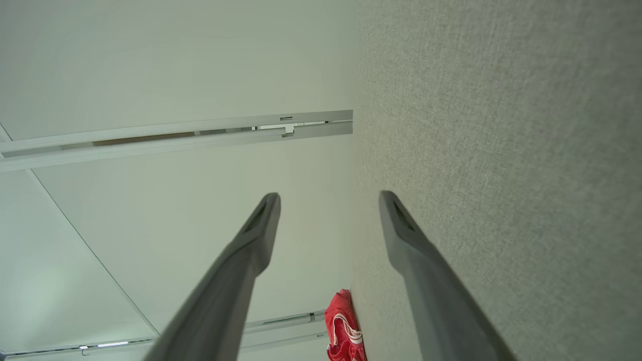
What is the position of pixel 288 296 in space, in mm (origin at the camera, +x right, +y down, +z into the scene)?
(-151, 547, 1159)

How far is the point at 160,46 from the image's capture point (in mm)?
595

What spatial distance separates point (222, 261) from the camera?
0.074m

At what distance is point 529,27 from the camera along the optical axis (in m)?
0.103

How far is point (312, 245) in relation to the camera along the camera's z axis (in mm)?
1008

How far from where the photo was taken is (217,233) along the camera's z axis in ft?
2.997

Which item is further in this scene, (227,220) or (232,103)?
(227,220)

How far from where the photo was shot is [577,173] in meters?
0.095

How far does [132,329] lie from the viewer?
1.105 metres

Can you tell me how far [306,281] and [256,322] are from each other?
1.262 ft

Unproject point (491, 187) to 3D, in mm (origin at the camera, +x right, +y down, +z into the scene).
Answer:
(94, 4, 135)

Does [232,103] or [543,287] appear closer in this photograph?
[543,287]

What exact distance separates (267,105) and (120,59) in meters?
0.376

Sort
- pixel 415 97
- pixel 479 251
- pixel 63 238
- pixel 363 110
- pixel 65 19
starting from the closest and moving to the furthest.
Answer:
pixel 479 251, pixel 415 97, pixel 363 110, pixel 65 19, pixel 63 238

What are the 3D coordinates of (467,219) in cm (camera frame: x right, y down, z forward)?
(9.4, 2.5, 15.7)

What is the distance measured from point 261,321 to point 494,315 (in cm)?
132.8

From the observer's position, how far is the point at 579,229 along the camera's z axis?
9.7 centimetres

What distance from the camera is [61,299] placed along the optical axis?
94.9 centimetres

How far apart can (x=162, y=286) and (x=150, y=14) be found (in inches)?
39.00

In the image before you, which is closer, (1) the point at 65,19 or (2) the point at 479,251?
(2) the point at 479,251

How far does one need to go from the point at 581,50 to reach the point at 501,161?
0.056 metres

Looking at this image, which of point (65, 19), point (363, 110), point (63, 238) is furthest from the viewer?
point (63, 238)

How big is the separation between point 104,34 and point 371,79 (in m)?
0.687
